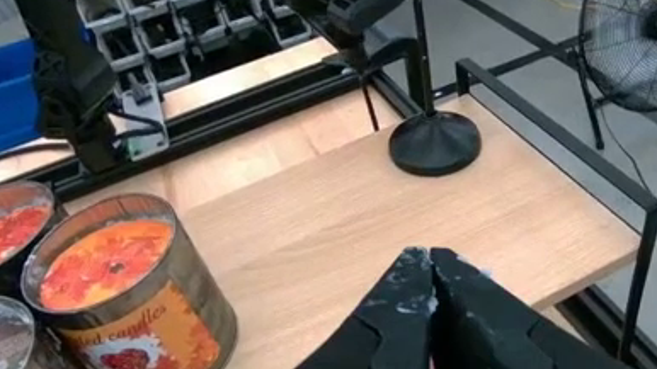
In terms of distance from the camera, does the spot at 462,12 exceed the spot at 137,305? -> Yes
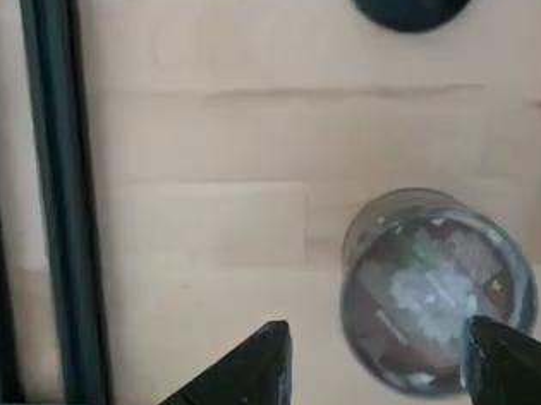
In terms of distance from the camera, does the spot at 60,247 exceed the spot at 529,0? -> Yes
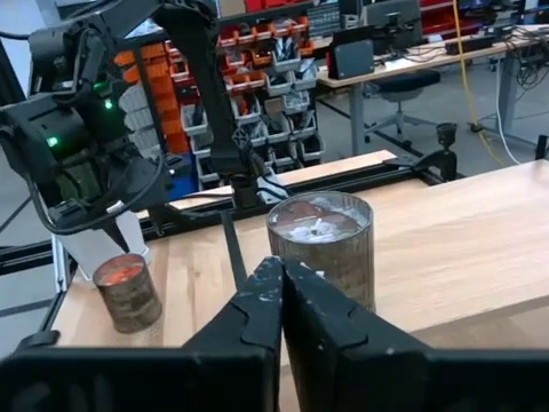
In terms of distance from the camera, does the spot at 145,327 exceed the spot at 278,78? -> No
